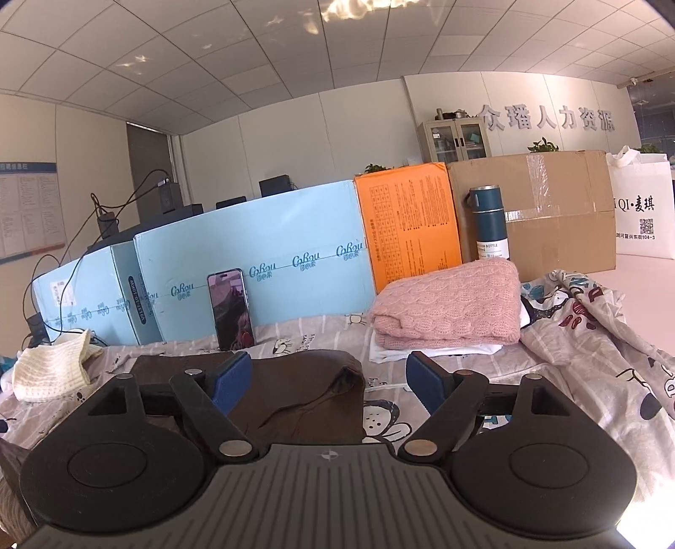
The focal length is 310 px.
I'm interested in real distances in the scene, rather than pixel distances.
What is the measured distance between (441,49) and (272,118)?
2440 mm

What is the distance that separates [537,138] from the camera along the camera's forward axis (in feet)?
11.426

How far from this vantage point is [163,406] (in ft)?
0.273

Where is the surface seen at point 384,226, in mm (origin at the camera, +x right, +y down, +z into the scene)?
(120, -117, 660)

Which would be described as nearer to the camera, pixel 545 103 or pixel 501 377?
pixel 501 377

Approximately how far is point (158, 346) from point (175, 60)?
276.6 cm

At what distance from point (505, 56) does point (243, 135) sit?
379.2cm

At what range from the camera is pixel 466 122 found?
3.399m

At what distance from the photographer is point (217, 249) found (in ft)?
1.948

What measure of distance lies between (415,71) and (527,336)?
4314mm

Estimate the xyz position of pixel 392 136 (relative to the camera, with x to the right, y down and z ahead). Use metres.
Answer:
(0.862, -1.951, 3.853)

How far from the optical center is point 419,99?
11.906 ft

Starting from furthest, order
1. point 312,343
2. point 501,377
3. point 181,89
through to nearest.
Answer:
point 181,89
point 312,343
point 501,377

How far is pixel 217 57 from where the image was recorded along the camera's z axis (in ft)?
7.443

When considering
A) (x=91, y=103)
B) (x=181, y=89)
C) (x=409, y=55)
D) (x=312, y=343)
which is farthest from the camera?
(x=409, y=55)

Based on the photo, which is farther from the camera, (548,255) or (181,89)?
(181,89)

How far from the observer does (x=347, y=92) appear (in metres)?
3.761

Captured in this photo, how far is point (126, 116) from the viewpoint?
2.759 metres

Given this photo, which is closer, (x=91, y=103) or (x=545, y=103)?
(x=91, y=103)

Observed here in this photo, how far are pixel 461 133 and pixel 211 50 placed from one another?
3.049m

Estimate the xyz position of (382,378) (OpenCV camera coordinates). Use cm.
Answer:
(7.1, 12.4, 38.8)

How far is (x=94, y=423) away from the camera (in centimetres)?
5.2

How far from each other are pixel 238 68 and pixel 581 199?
327.5 cm
